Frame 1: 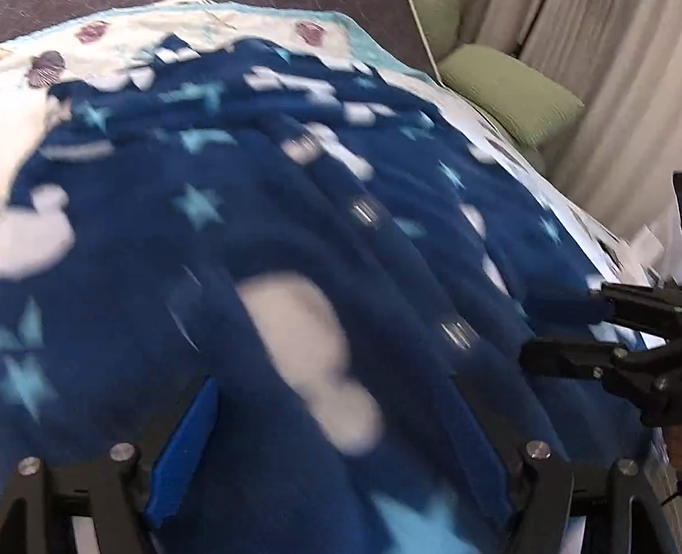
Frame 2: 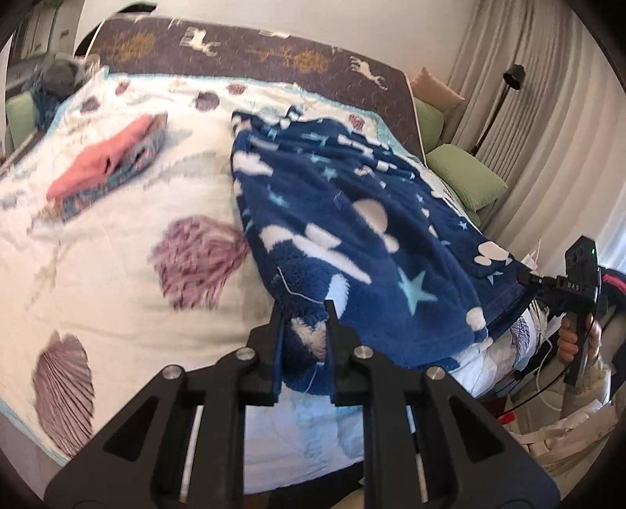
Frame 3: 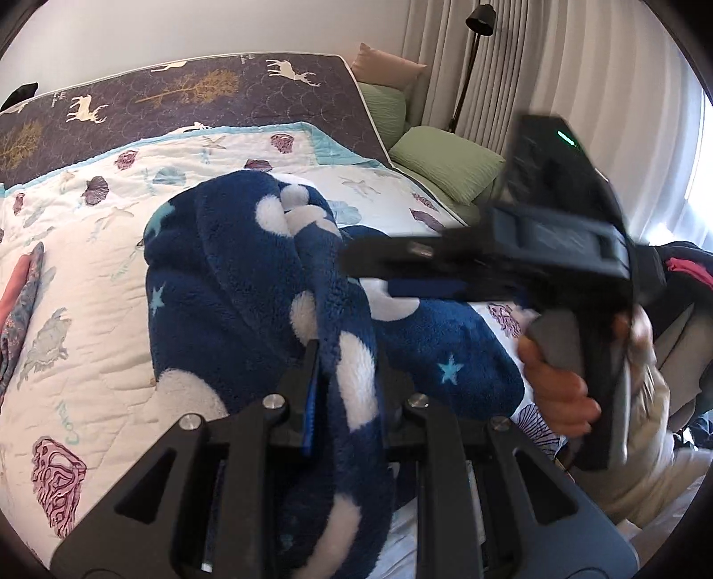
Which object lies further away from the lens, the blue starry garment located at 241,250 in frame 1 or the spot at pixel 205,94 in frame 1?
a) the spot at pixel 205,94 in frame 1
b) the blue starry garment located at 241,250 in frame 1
a) the spot at pixel 205,94 in frame 1
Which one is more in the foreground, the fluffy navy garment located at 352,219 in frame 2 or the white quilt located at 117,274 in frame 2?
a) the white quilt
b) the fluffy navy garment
a) the white quilt
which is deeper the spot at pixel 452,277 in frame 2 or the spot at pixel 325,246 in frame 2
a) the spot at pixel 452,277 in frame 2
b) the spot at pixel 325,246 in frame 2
a) the spot at pixel 452,277 in frame 2
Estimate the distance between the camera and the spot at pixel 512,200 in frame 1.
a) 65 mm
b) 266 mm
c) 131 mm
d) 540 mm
b) 266 mm
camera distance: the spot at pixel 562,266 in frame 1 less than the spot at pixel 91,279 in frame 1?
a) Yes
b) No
b) No
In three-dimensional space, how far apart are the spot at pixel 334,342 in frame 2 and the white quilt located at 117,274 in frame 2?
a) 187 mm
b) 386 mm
a) 187 mm
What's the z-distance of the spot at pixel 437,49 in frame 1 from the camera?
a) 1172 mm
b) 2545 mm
a) 1172 mm
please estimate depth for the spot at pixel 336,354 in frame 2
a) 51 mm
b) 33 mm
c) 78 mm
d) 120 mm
c) 78 mm
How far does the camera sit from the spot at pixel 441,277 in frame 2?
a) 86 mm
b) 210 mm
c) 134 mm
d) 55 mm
b) 210 mm
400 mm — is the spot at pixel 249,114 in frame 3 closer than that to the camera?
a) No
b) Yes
a) No
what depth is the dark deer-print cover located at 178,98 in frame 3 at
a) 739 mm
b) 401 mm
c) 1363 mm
a) 739 mm
